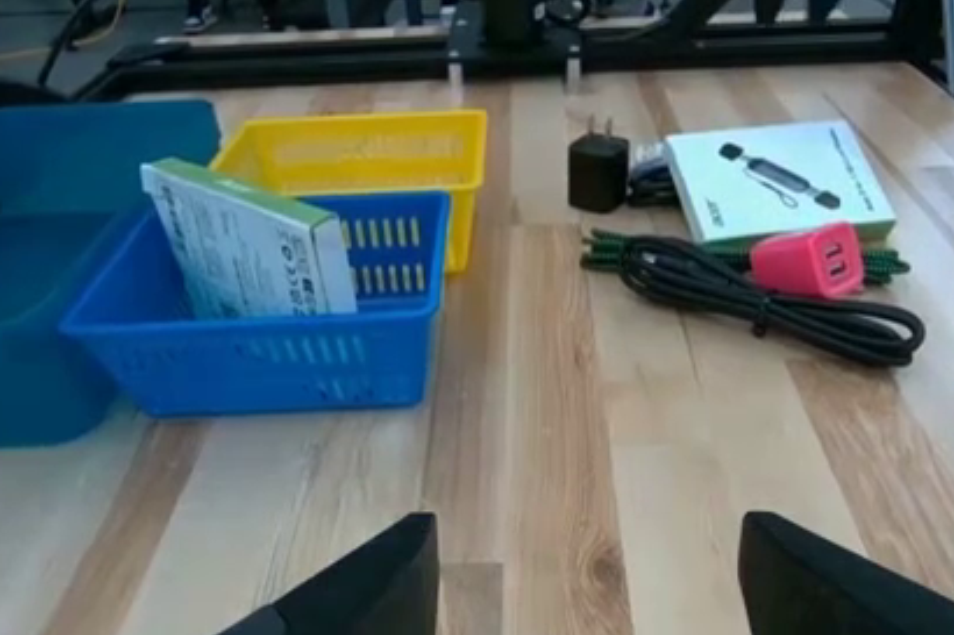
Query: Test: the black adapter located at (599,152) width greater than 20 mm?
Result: Yes
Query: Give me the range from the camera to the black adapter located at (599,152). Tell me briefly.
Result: The black adapter located at (599,152) sits 46.1 cm from the camera.
